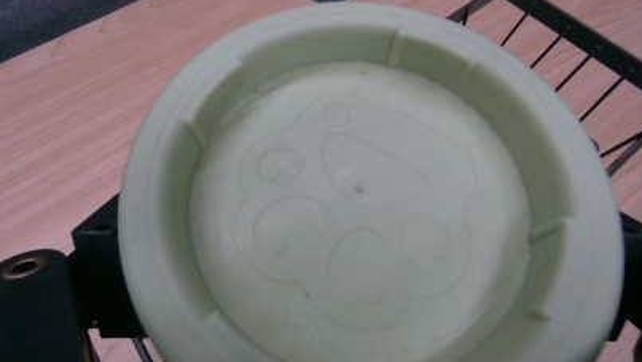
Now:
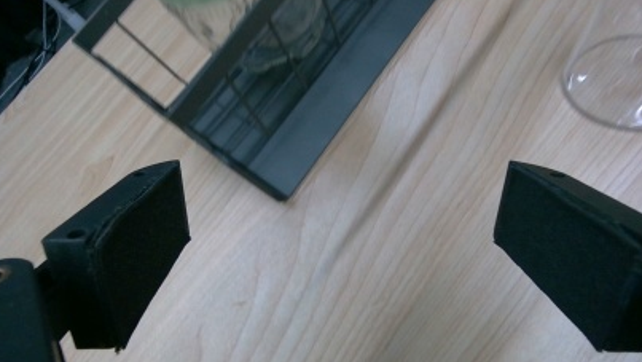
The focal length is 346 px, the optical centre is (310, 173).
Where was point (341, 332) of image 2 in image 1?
out of view
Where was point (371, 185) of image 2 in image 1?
out of view
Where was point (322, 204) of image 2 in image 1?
out of view
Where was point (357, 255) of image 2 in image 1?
out of view
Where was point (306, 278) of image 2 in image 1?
out of view
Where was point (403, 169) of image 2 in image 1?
out of view
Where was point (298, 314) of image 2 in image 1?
out of view
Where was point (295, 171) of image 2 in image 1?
out of view
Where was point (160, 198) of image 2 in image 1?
on the gripper
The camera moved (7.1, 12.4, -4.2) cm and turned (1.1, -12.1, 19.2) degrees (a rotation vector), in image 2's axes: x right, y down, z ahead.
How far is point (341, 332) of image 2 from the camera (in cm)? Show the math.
Match in image 1: out of view, so can't triangulate
Depth ≈ 17.1 cm
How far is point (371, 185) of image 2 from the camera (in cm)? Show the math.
Match in image 1: out of view, so can't triangulate
Depth ≈ 19.4 cm
